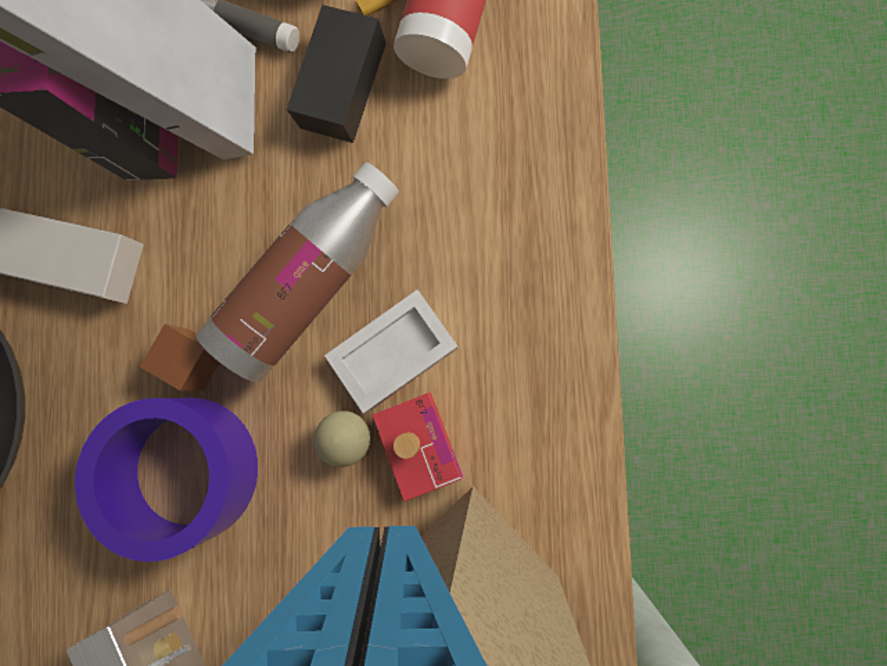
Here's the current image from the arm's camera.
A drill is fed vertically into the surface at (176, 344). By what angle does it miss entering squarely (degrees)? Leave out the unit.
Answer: 0
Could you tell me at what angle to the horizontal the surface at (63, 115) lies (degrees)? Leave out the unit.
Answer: 90
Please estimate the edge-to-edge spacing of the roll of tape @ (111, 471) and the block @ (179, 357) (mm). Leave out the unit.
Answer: 6
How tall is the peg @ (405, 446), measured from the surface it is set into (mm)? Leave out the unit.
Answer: 12
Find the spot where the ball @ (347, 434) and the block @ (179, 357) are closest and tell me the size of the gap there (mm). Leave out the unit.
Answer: 90
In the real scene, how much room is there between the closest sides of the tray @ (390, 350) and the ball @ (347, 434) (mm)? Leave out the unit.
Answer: 3
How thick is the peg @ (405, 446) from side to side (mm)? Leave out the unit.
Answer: 16
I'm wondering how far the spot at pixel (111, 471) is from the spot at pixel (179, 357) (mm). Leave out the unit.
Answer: 88
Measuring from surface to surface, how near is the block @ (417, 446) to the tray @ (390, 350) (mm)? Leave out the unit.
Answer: 5
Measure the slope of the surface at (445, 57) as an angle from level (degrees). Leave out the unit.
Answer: 90
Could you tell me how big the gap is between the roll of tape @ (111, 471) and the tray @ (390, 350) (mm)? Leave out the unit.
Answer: 77
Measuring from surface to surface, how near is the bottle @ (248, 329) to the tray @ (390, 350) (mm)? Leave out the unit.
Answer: 21
